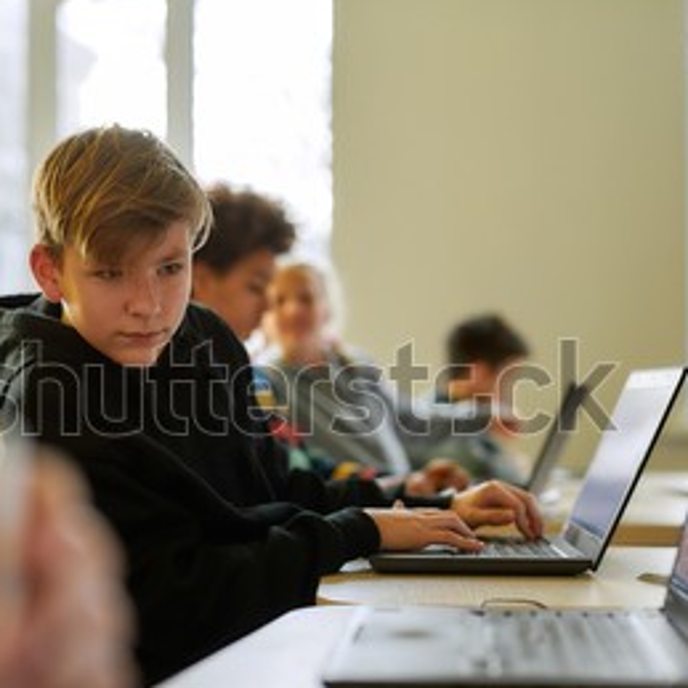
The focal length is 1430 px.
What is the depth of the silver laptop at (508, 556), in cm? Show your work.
Endpoints: (386, 573), (680, 366)
Real size ≈ 39.0 cm
Apparent size = √((680 - 386)² + (573 - 366)²) = 360 px
Distance from the camera = focal length × real size / apparent size = 1430 × 39.0 / 360 = 154.9 cm
